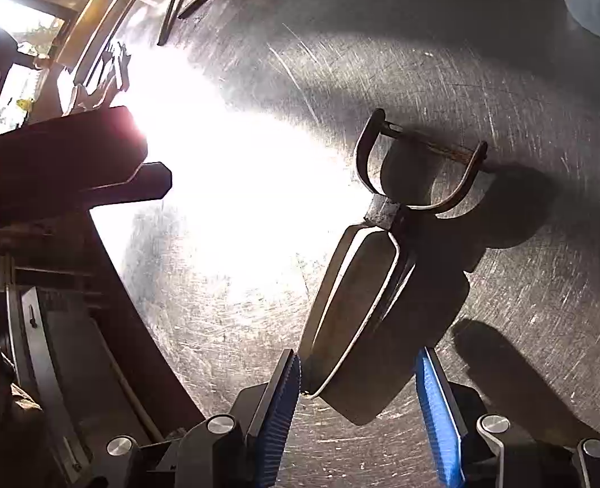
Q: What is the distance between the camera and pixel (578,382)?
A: 11.4 centimetres or so.
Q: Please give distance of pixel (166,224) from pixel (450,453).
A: About 32.8 centimetres.
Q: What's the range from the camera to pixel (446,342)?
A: It's roughly 15.9 centimetres from the lens.
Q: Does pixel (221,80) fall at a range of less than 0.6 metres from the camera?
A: yep
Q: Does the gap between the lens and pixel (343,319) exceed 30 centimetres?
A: nope
